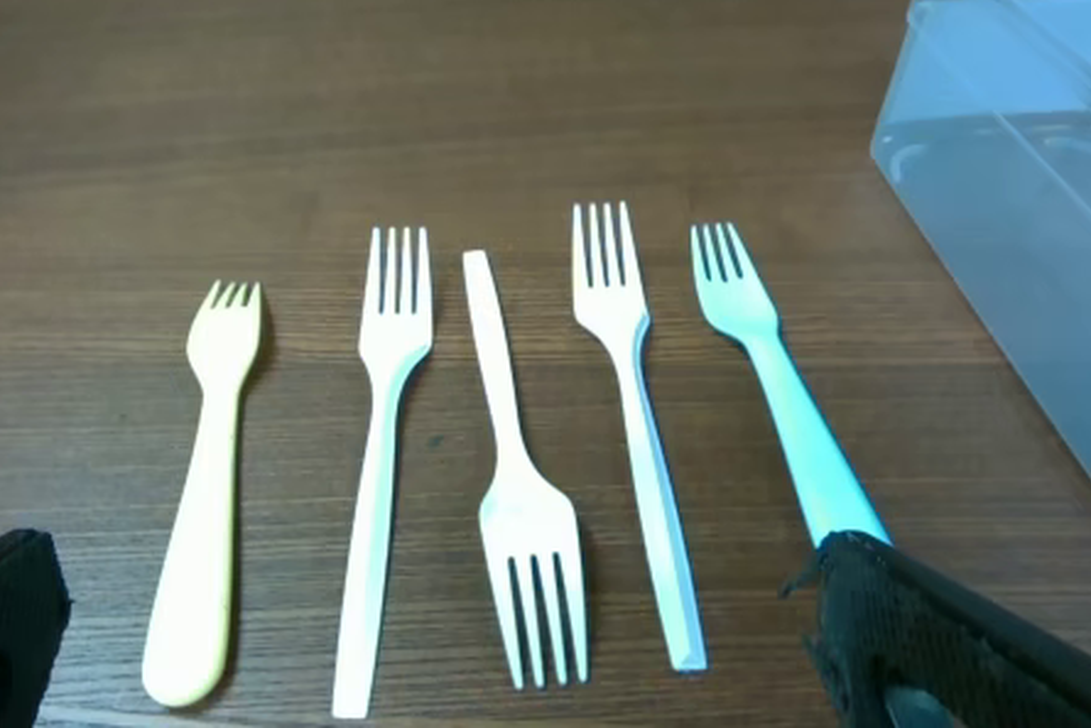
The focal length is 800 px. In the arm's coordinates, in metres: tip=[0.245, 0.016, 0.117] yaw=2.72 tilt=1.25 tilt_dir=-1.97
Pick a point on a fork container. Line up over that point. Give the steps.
Fork container: pixel (1050, 136)
Where the gripper would land: below the picture
Gap right in the picture ≈ 0.183 m
Gap up in the picture ≈ 0.161 m
Picture right, in the arm's axes = (cos(yaw), sin(yaw)) = (cos(2.72), sin(2.72)) = (-0.912, 0.409)
Picture up, in the arm's axes = (-sin(yaw), cos(yaw)) = (-0.409, -0.912)
Move = gap right × picture right + gap up × picture up = 0.183 × (-0.912, 0.409) + 0.161 × (-0.409, -0.912) = (-0.233, -0.072) m
Goal = tip + move = (0.245, 0.016) + (-0.233, -0.072) = (0.012, -0.056) m
Distance to move = √((-0.233)² + (-0.072)²) = 0.244 m
Lined up already (within 0.02 m)? 0.244 ≥ 0.02, so no
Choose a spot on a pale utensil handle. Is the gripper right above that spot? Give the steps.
Pale utensil handle: pixel (839, 511)
Where the gripper would land: below the picture
Gap right in the picture ≈ 0.111 m
Gap up in the picture ≈ 0.076 m
Picture right, in the arm's axes = (cos(yaw), sin(yaw)) = (cos(2.72), sin(2.72)) = (-0.912, 0.409)
Picture up, in the arm's axes = (-sin(yaw), cos(yaw)) = (-0.409, -0.912)
Move = gap right × picture right + gap up × picture up = 0.111 × (-0.912, 0.409) + 0.076 × (-0.409, -0.912) = (-0.132, -0.024) m
Goal = tip + move = (0.245, 0.016) + (-0.132, -0.024) = (0.113, -0.008) m
Distance to move = √((-0.132)² + (-0.024)²) = 0.134 m
Lined up (within 0.02 m)? 0.134 ≥ 0.02, so no
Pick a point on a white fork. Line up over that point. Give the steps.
White fork: pixel (609, 290)
Where the gripper would land: below the picture
Gap right in the picture ≈ 0.056 m
Gap up in the picture ≈ 0.172 m
Picture right, in the arm's axes = (cos(yaw), sin(yaw)) = (cos(2.72), sin(2.72)) = (-0.912, 0.409)
Picture up, in the arm's axes = (-sin(yaw), cos(yaw)) = (-0.409, -0.912)
Move = gap right × picture right + gap up × picture up = 0.056 × (-0.912, 0.409) + 0.172 × (-0.409, -0.912) = (-0.121, -0.134) m
Goal = tip + move = (0.245, 0.016) + (-0.121, -0.134) = (0.124, -0.118) m
Distance to move = √((-0.121)² + (-0.134)²) = 0.181 m
Lined up already (within 0.02 m)? 0.181 ≥ 0.02, so no
